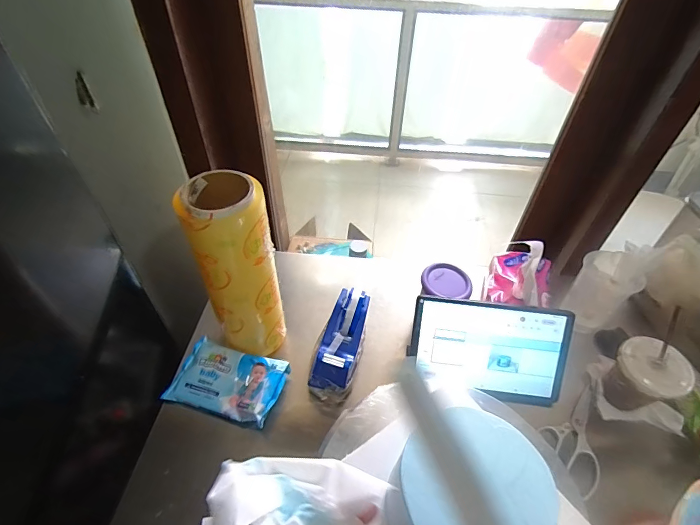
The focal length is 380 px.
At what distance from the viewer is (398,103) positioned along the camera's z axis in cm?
217.9

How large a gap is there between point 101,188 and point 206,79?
11.75 inches

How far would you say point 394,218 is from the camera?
2.068 metres

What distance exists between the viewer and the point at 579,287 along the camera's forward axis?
2.213 ft

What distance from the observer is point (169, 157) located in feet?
2.712

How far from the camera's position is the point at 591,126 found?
0.719 m

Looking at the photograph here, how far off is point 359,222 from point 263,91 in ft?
4.005

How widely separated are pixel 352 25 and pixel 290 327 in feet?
6.540

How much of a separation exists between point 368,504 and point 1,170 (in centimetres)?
60.8

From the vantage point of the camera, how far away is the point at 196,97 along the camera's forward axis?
2.148 ft

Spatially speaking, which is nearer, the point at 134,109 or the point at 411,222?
the point at 134,109

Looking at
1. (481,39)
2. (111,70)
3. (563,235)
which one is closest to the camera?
(111,70)

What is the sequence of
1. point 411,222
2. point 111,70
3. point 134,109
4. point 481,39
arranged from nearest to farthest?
1. point 111,70
2. point 134,109
3. point 411,222
4. point 481,39

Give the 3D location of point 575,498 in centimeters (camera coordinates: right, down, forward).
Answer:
(24.2, 25.4, 41.2)

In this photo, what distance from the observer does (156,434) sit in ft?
1.846

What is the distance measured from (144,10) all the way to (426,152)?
2.163m

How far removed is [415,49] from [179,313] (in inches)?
81.47

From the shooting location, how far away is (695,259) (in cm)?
62.7

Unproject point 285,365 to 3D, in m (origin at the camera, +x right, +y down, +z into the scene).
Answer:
(-0.105, 0.167, 0.618)

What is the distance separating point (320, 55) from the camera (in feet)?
7.285

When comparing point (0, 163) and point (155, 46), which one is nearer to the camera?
point (0, 163)

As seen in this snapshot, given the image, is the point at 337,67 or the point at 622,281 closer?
the point at 622,281

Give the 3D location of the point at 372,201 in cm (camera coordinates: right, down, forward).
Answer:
(12.8, -34.6, 215.5)
